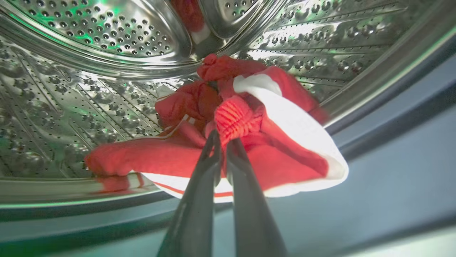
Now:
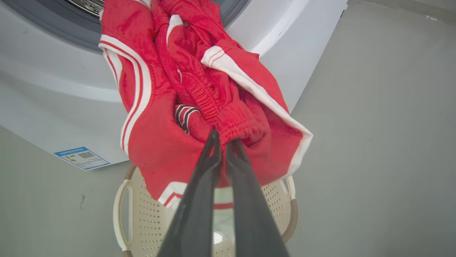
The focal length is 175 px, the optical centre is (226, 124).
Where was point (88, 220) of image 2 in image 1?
out of view
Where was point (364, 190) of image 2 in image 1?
out of view
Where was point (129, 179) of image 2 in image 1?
out of view
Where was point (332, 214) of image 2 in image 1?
out of view
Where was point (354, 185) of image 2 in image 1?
out of view
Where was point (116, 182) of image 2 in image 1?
out of view
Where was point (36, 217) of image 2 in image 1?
out of view
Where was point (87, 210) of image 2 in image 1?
out of view
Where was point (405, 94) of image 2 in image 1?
out of view
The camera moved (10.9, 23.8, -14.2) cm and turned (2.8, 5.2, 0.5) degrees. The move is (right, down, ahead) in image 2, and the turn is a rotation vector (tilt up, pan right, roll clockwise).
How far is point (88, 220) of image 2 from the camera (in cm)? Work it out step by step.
Match in image 1: out of view, so can't triangulate
Depth by eye ≈ 43.0 cm
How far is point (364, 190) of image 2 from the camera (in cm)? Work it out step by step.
Match in image 1: out of view, so can't triangulate
Depth by eye ≈ 46.0 cm
